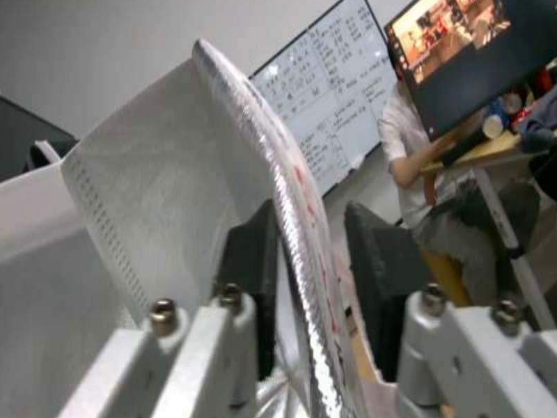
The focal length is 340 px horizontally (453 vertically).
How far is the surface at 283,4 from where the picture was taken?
The distance between the lens and the surface at 283,4 is 2665 mm.
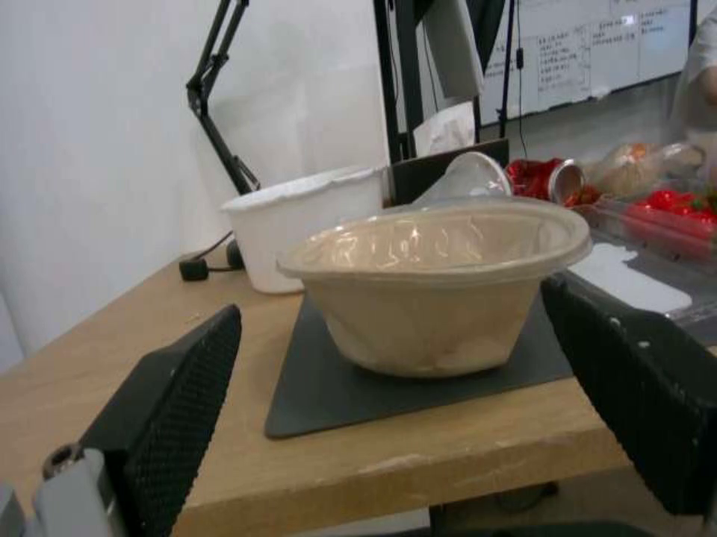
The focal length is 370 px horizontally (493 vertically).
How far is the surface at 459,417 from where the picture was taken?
The distance between the lens and the surface at 459,417 is 198 mm.
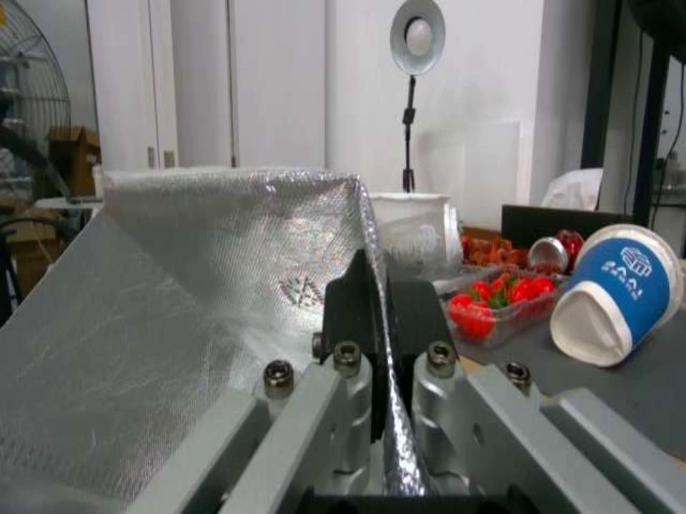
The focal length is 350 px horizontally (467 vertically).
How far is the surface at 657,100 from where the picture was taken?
The distance between the lens and the surface at 657,100 is 1076 mm.
